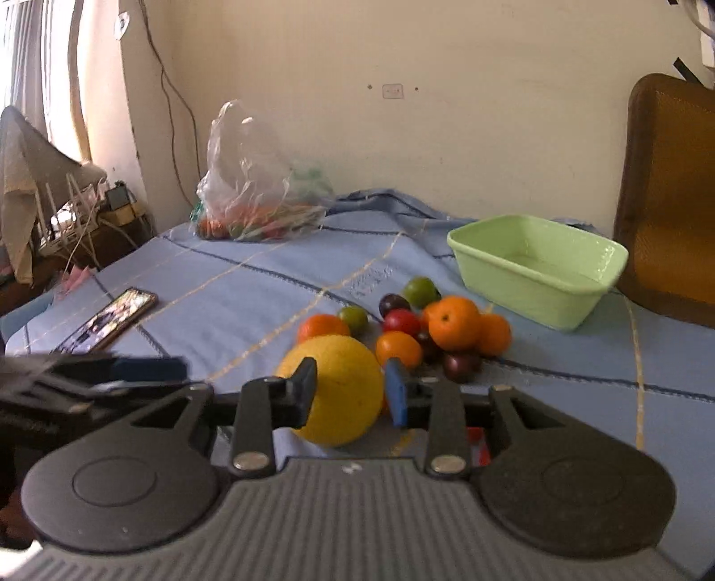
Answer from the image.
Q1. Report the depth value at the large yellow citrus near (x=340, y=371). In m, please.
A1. About 0.137 m

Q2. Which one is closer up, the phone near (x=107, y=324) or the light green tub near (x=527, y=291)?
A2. The light green tub

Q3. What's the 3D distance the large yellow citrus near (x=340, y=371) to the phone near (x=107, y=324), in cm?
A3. About 37.6 cm

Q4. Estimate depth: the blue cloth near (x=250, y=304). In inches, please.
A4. About 14.6 in

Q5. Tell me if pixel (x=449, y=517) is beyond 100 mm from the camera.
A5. No

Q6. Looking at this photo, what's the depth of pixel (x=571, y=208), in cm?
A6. About 41.9 cm

